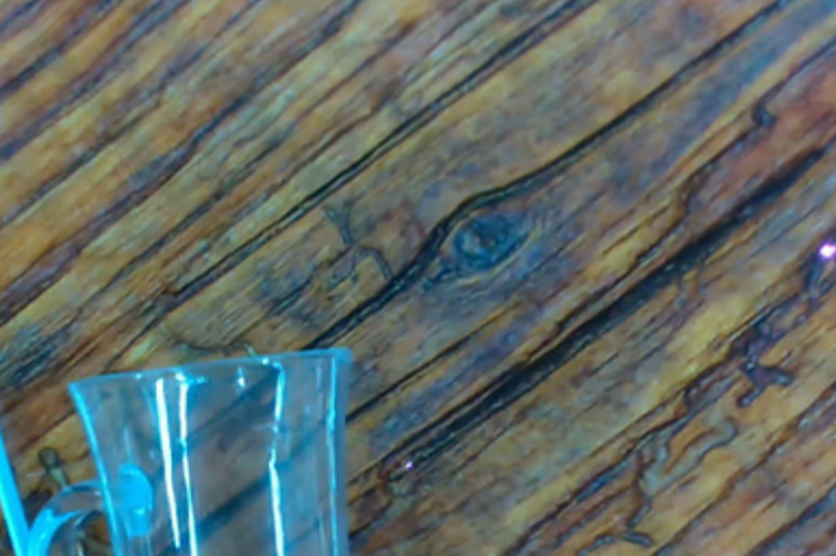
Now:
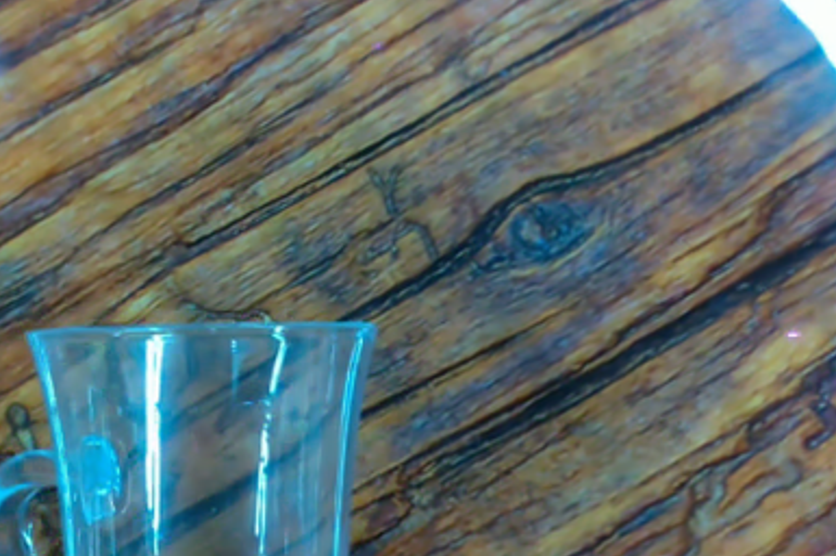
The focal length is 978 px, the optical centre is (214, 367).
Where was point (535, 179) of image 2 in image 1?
[471, 196]
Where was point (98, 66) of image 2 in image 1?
[81, 147]
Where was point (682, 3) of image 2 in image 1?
[590, 18]
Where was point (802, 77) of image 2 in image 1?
[707, 70]
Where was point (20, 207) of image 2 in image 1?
[29, 279]
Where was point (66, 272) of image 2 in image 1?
[74, 330]
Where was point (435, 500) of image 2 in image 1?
[412, 489]
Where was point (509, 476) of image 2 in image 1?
[474, 461]
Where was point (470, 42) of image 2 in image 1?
[401, 81]
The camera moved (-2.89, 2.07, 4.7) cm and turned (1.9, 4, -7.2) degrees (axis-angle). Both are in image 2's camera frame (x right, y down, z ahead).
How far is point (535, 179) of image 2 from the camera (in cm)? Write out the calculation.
Same point in image 1: (471, 196)
Lens distortion: small
With the camera's turn undone = (471, 196) rotated by (-1.9, -4, 7.2) degrees = (415, 260)
Shift in x = 415 - 535 = -120 px
Pixels from centre = 415 - 214 = 201 px
Depth = (focal length · move right - pixels from centre · move ahead) / shift = (978 · (-2.89) - 201 · 4.7) / (-120) = (-2826.42 - 944.7) / (-120) = -3771.12 / (-120) = 31.4 cm
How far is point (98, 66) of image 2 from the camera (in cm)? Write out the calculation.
Same point in image 1: (81, 147)
Lens distortion: small
With the camera's turn undone = (81, 147) rotated by (-1.9, -4, 7.2) degrees = (39, 159)
Shift in y = 159 - 66 = 93 px
Pixels from centre = 159 - 367 = -208 px
Depth = (focal length · move down - pixels from centre · move ahead) / shift = (978 · 2.07 - (-208) · 4.7) / 93 = (2024.46 - (-977.6)) / 93 = 3002.06 / 93 = 32.3 cm
